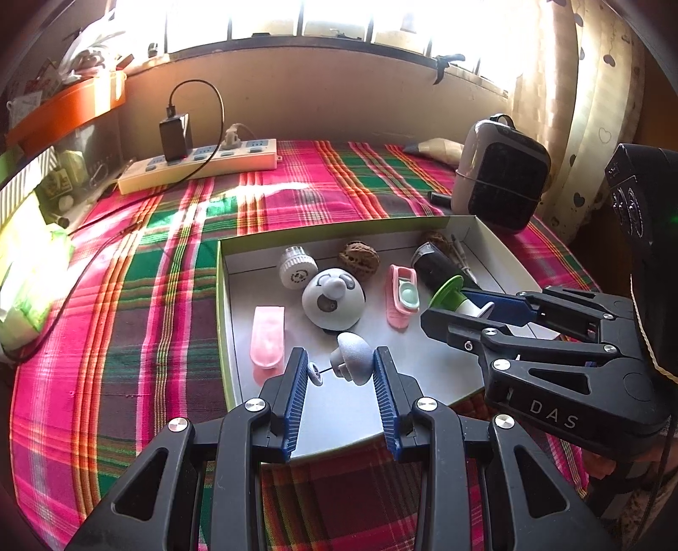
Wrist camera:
- point (339, 234) → the small grey-white mushroom-shaped knob at (354, 356) length: 0.116 metres
- point (353, 470) → point (325, 341) length: 0.081 metres
- point (518, 387) → point (187, 406) length: 0.165 metres
- point (231, 99) → point (187, 260) length: 0.400 metres
